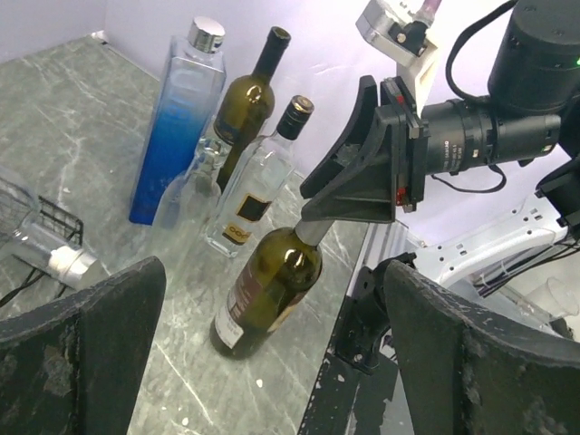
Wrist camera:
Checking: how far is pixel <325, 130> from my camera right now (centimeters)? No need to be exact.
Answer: 81
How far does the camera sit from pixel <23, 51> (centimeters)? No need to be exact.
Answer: 68
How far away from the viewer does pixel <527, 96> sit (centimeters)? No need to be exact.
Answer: 27
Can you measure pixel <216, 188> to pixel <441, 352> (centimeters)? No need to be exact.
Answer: 34
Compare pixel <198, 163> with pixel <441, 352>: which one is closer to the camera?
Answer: pixel <441, 352>
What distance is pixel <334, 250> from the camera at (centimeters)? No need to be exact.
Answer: 74
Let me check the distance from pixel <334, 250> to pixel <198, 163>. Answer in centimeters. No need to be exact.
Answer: 42
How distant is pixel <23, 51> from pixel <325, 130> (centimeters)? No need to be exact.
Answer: 57
